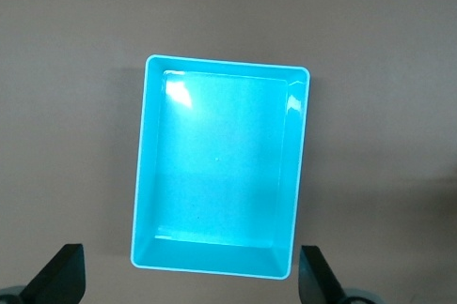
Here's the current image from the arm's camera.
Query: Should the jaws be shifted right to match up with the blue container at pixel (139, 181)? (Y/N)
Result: N.
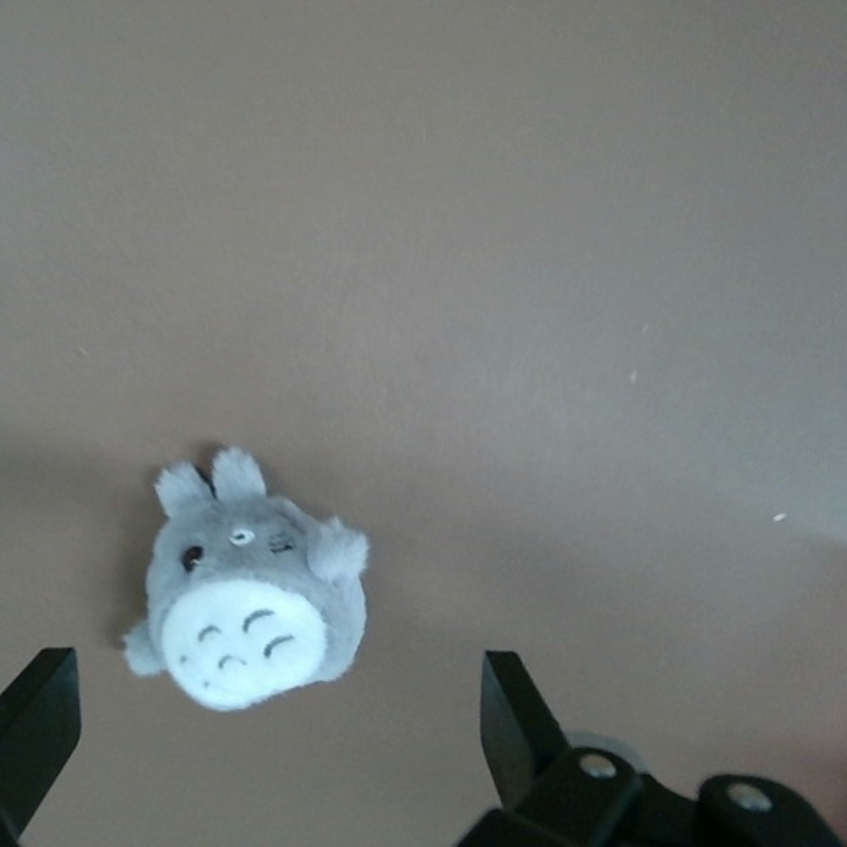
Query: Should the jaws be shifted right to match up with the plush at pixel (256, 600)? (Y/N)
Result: N.
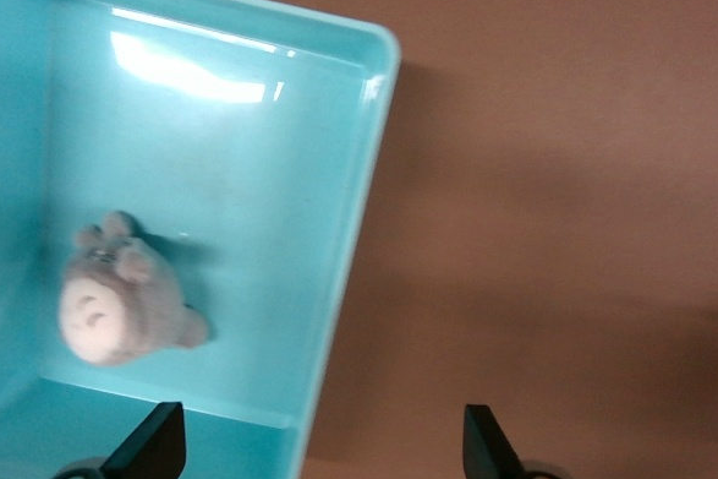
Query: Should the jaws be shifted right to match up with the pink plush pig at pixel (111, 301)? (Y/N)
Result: N.
